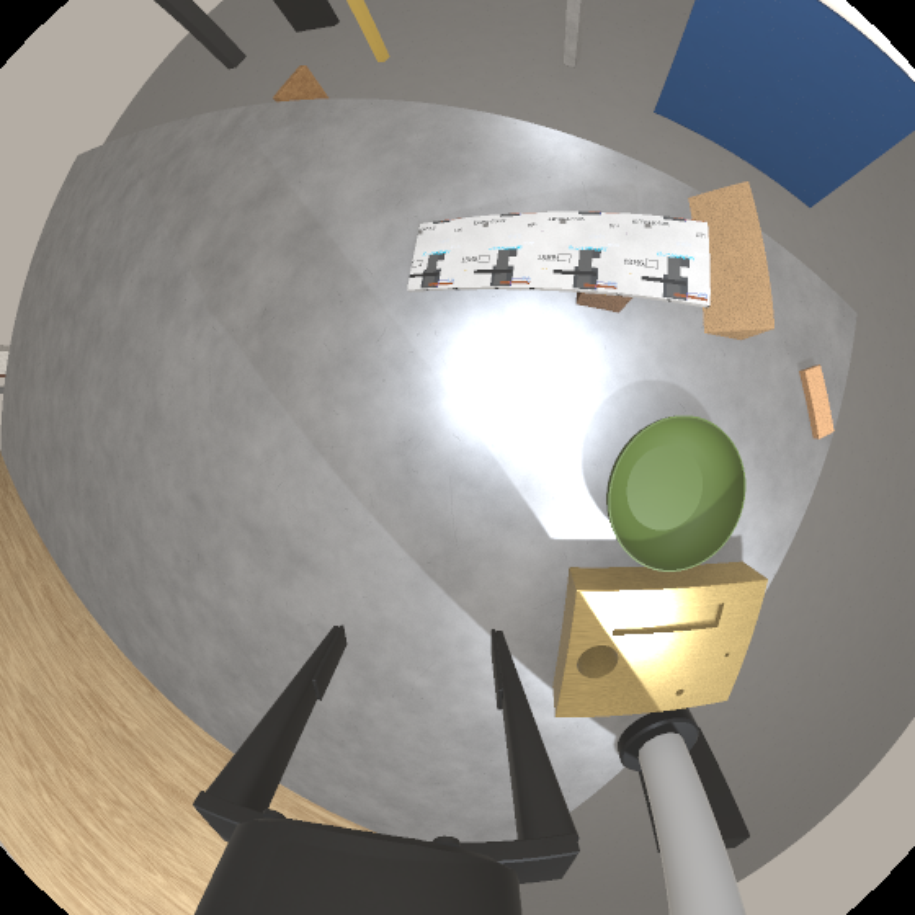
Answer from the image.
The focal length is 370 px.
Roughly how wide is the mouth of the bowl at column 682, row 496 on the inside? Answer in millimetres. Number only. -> 111
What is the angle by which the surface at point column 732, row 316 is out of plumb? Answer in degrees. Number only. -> 38
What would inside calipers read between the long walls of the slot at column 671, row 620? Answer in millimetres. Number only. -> 22
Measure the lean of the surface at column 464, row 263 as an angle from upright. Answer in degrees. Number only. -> 72
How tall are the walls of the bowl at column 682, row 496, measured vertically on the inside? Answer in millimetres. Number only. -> 32
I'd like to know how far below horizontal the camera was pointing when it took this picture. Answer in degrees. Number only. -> 79
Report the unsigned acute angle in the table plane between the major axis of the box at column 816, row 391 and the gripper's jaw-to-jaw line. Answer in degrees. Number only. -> 72
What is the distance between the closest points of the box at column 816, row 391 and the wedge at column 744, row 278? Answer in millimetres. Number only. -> 72
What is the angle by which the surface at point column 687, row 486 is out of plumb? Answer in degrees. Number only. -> 90
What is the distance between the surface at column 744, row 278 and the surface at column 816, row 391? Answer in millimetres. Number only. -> 127
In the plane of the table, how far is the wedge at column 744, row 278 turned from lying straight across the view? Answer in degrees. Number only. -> 87
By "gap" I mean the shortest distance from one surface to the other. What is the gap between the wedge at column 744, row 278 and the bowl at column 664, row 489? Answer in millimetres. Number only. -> 79
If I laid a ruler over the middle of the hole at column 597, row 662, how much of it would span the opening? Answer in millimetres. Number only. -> 33
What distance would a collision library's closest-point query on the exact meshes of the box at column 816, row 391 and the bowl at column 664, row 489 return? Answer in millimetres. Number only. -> 116
